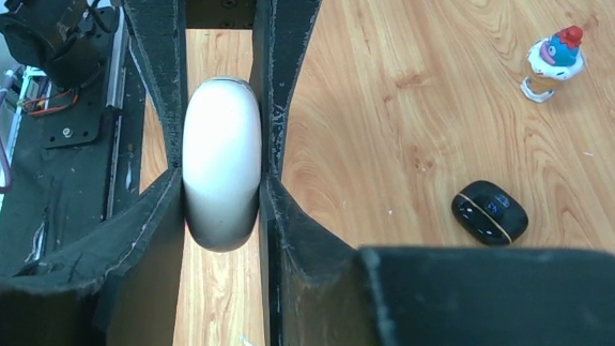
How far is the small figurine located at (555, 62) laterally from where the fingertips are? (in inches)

Estimate: 10.5 inches to the right.

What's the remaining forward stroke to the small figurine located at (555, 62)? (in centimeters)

20.2 centimeters.

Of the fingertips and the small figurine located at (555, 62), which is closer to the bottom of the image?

The fingertips are nearer the bottom of the image than the small figurine located at (555, 62).

